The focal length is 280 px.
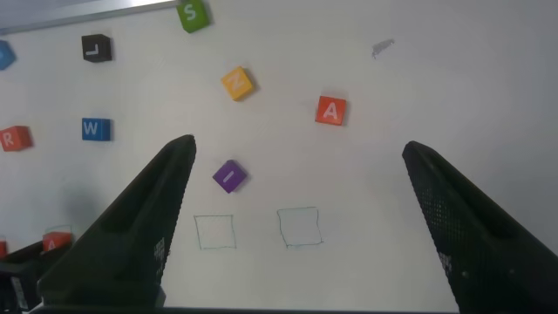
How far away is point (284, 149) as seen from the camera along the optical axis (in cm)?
34.8

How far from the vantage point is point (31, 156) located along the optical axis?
0.400 m

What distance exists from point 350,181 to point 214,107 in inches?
7.53

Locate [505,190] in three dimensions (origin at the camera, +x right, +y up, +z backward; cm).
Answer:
(25.8, -3.4, -31.7)

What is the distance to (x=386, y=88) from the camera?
326 millimetres

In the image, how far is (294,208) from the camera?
0.352m

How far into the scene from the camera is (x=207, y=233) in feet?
1.218

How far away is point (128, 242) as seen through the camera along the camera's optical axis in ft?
0.256

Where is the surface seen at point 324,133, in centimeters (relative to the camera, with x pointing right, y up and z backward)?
(5.8, 3.2, -34.0)

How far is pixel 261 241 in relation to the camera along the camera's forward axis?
1.187 feet

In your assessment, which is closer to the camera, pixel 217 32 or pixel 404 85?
pixel 404 85

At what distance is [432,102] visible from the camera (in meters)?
0.320

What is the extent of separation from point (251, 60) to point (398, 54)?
0.564ft

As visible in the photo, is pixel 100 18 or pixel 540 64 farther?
pixel 100 18

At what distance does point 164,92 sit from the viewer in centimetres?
36.4

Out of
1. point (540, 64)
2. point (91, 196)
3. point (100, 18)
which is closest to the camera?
point (540, 64)

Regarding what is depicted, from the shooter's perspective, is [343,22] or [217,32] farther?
[217,32]

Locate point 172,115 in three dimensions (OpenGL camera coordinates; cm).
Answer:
(-13.5, 5.8, -36.5)

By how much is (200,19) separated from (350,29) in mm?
177

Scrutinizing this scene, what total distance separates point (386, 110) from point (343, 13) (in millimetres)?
123

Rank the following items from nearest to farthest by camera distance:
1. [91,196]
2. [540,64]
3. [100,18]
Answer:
1. [540,64]
2. [100,18]
3. [91,196]

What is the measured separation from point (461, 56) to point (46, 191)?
0.566 m
